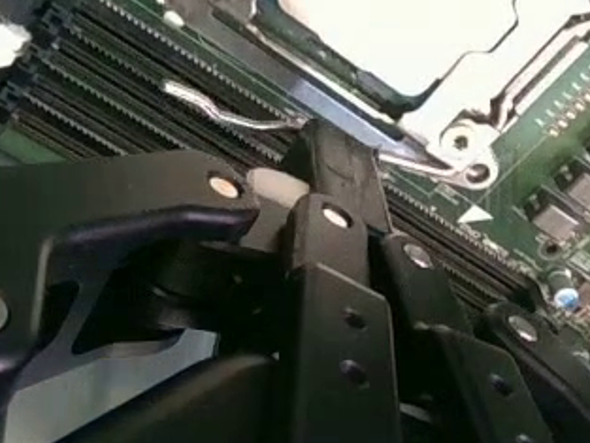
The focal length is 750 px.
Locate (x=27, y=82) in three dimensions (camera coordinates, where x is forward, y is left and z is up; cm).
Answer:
(15.8, 5.7, 3.0)

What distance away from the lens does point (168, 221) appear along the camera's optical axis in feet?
0.327

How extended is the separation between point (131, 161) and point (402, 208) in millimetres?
94

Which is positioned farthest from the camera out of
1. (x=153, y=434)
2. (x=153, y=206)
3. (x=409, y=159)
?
(x=409, y=159)

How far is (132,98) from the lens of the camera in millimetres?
167

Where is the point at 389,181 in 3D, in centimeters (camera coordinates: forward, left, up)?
(18.4, -2.3, 1.0)

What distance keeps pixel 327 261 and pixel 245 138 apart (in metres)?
0.073

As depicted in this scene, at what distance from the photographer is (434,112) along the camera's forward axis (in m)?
0.166

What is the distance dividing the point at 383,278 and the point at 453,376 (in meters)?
0.028

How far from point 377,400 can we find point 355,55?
3.65 inches

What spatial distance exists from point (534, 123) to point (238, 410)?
0.398ft

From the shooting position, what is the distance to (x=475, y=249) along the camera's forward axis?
0.634 feet

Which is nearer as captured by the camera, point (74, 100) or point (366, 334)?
point (366, 334)

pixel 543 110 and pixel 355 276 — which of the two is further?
pixel 543 110

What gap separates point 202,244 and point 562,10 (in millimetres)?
95

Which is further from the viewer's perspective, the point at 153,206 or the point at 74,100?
the point at 74,100

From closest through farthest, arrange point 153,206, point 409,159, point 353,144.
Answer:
point 153,206
point 353,144
point 409,159

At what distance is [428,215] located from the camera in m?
0.189

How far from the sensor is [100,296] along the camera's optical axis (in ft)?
0.345

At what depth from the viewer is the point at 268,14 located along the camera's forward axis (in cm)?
15.5

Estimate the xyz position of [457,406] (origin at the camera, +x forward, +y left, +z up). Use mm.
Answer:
(90, -19, -22)

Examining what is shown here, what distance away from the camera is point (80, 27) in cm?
15.8

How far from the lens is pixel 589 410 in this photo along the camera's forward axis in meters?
0.105
